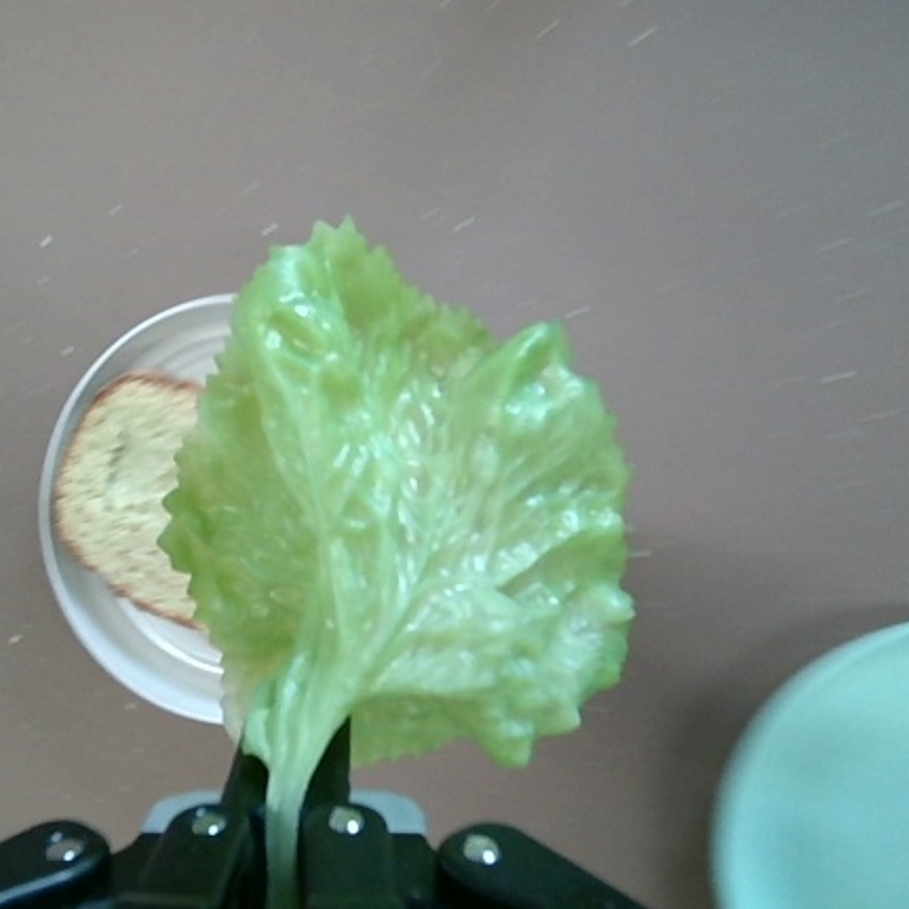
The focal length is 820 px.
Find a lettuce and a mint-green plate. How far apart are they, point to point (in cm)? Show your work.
Lettuce: pixel (395, 532), depth ≈ 14.3 cm
Mint-green plate: pixel (872, 791), depth ≈ 32.1 cm
Difference in the image plane ≈ 23.0 cm
Depth difference = 32.1 - 14.3 = 17.8 cm
Straight-line distance = √(difference in the image plane² + depth difference²) = √(23.0² + 17.8²) = 29.1 cm
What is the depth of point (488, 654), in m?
0.142
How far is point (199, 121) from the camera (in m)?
0.414
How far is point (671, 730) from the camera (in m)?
0.345
